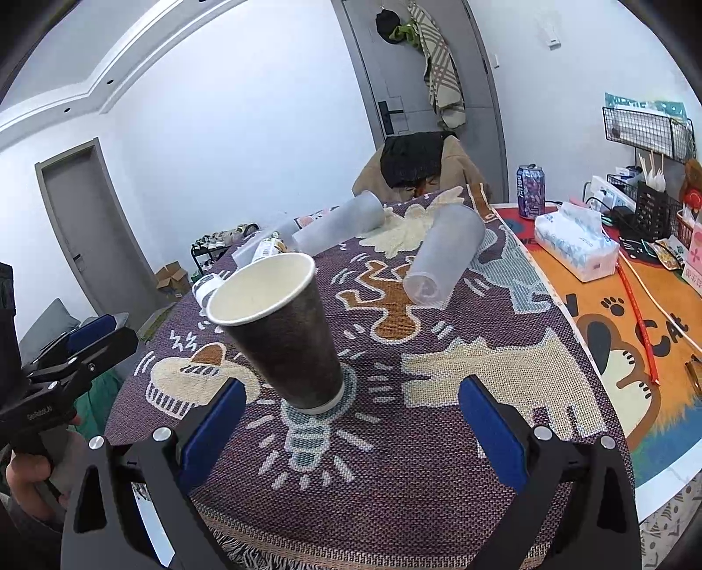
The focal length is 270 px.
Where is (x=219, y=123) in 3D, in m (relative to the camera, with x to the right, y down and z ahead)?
(-1.008, -1.358, 1.560)

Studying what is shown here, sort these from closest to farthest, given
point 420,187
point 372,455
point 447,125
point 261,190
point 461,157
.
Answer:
point 372,455 → point 461,157 → point 420,187 → point 447,125 → point 261,190

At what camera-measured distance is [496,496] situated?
0.449 feet

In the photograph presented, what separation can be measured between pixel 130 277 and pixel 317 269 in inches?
108.00

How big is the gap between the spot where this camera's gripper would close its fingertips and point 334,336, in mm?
206

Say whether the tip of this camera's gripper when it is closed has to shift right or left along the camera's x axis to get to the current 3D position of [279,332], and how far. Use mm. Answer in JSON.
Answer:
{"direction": "left", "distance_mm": 48}

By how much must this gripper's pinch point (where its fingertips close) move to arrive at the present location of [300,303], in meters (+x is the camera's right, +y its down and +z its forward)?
(-0.034, -0.035, 0.044)

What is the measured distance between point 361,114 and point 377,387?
179.4 cm

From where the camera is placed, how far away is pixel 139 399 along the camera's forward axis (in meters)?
0.305

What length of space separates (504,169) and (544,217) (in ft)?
5.220

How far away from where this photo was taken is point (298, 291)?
169 millimetres

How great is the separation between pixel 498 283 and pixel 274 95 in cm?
193.2

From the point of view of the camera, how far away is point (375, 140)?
5.154 feet

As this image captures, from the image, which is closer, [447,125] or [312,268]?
[312,268]

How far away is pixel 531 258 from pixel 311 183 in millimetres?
1756

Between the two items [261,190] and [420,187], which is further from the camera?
[261,190]

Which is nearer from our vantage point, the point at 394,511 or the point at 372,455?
the point at 394,511

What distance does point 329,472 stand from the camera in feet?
0.630

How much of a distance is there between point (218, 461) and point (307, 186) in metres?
1.917

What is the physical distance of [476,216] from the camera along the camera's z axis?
351 millimetres

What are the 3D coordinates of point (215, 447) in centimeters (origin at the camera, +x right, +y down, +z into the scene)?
(-5.0, 5.4, 7.9)

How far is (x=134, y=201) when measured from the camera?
198.8 cm

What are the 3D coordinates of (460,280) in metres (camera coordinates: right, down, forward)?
(0.156, -0.028, 0.359)

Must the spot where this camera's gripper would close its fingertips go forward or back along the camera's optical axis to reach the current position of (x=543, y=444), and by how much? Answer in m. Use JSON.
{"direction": "back", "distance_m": 0.072}

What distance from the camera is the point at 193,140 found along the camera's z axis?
164.0 cm

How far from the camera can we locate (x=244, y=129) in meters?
1.591

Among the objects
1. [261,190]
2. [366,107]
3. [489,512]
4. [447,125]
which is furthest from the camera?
[261,190]
